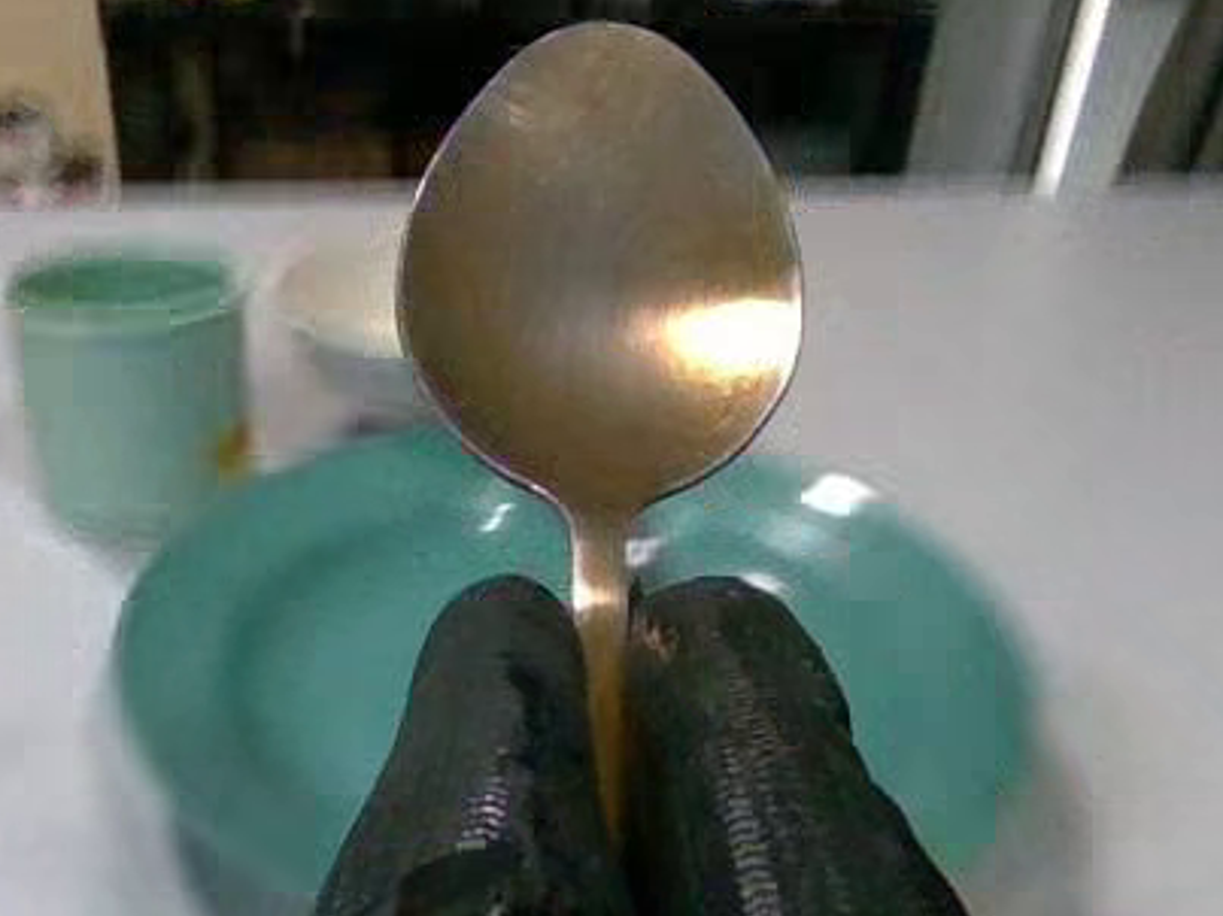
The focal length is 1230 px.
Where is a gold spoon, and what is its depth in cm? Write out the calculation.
Position in the image: (602, 295)
Edge pixels: (488, 466), (803, 330)
Span in the image = √((803 − 488)² + (466 − 330)²) = 343 px
Real span ≈ 3.4 cm
Distance from the camera = focal length × real span ÷ span in the image = 1230 × 3.4 ÷ 343 = 12.2 cm
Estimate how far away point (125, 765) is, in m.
0.31
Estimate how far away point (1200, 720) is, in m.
0.34
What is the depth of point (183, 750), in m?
0.29
